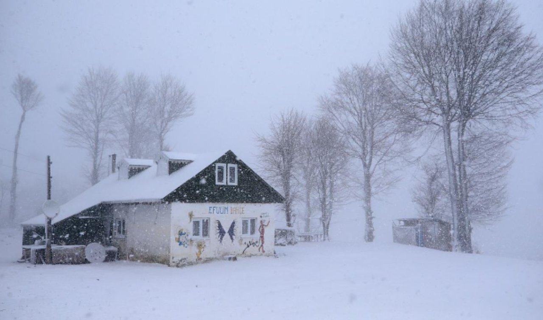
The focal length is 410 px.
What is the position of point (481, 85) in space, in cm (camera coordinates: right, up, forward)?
(1113, 397, 2166)

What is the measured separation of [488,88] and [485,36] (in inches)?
109

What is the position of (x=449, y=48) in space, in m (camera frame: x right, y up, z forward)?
(9.60, 5.99, 21.95)

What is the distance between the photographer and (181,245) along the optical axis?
70.0 ft

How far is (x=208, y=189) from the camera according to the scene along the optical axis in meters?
22.9

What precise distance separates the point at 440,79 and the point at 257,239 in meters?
13.8

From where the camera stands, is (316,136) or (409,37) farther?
(316,136)

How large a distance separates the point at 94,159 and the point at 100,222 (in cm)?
1393

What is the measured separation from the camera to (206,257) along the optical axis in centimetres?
2230

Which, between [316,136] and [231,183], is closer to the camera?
[231,183]

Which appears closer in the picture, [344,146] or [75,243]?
[75,243]

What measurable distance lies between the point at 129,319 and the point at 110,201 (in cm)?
1699

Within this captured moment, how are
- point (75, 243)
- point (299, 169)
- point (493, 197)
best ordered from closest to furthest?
point (75, 243) < point (493, 197) < point (299, 169)

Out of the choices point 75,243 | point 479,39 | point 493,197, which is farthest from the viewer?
point 493,197

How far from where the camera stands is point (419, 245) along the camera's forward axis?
32.5 meters

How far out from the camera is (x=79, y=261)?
23516mm

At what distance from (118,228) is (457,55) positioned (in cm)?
2258

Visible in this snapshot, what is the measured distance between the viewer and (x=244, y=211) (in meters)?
24.2

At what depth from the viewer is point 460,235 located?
23594 millimetres

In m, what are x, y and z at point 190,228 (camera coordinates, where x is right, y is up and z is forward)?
(-4.33, -3.67, 21.86)

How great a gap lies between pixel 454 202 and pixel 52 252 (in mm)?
22786

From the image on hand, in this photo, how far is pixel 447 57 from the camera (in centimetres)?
2217

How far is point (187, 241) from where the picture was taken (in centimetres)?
2161
